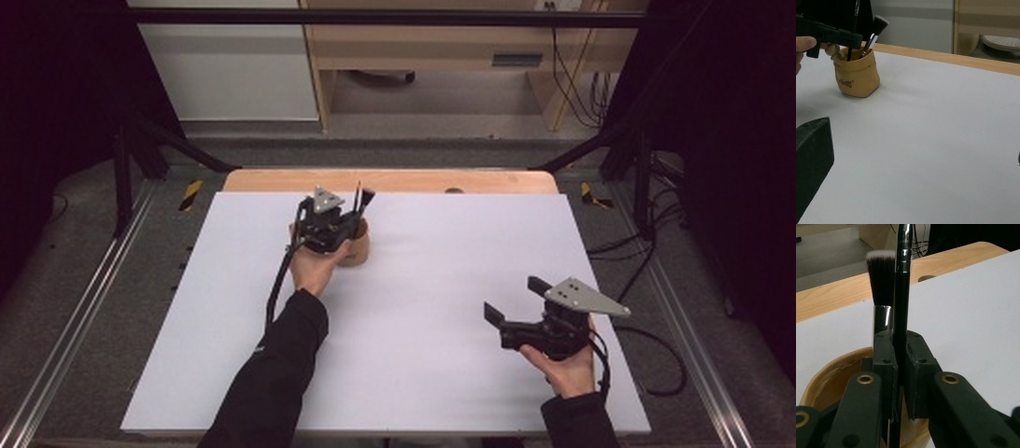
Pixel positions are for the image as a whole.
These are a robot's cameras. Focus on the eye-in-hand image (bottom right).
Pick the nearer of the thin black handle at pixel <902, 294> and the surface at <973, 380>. The thin black handle at pixel <902, 294>.
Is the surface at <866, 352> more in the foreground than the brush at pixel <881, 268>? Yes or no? No.
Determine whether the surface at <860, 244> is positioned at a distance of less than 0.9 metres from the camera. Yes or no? No.
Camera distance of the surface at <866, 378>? About 7.2 centimetres.
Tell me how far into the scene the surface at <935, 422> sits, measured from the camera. About 7.6 centimetres.
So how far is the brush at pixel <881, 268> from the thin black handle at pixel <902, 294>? About 1.6 centimetres.
